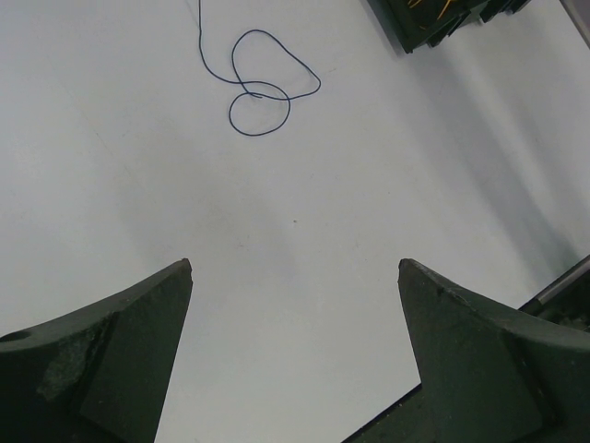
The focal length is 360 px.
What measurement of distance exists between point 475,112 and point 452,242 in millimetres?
184

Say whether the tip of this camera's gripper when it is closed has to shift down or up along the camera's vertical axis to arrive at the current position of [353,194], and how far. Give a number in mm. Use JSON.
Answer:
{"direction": "up", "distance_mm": 55}

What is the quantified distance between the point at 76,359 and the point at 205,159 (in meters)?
0.373

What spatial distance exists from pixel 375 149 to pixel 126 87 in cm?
31.0

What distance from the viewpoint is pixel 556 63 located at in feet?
1.711

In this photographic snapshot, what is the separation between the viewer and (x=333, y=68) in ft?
1.524

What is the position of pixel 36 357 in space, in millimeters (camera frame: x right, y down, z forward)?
(-45, 23, 62)

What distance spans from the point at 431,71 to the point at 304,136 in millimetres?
203

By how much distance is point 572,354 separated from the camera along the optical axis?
0.187 feet

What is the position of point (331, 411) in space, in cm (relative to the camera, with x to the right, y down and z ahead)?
(3.8, 21.7, 41.6)

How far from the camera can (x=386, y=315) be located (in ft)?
1.441

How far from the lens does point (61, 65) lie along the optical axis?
41.1 centimetres

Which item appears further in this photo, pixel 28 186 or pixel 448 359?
pixel 28 186

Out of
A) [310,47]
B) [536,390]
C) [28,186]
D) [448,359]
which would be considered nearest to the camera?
[536,390]

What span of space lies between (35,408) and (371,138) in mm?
446

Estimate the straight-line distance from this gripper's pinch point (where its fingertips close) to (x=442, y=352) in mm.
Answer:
65

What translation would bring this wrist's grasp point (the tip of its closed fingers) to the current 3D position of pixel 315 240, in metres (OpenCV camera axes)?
(0.023, 0.002, 0.286)

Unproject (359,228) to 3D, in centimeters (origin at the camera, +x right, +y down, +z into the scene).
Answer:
(7.6, 0.5, 44.6)

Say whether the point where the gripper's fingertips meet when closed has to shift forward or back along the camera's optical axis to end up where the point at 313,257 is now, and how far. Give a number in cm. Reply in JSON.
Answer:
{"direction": "forward", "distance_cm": 28.3}

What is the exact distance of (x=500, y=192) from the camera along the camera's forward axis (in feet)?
1.585

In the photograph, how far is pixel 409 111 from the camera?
475 millimetres

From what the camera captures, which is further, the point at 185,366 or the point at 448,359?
the point at 185,366

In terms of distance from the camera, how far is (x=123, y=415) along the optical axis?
92mm

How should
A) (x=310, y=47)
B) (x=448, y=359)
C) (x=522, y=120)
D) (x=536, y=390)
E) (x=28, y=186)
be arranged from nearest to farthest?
(x=536, y=390) → (x=448, y=359) → (x=28, y=186) → (x=310, y=47) → (x=522, y=120)

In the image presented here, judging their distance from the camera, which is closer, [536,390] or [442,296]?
[536,390]

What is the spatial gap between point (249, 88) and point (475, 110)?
307 millimetres

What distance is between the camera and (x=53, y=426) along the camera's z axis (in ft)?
0.225
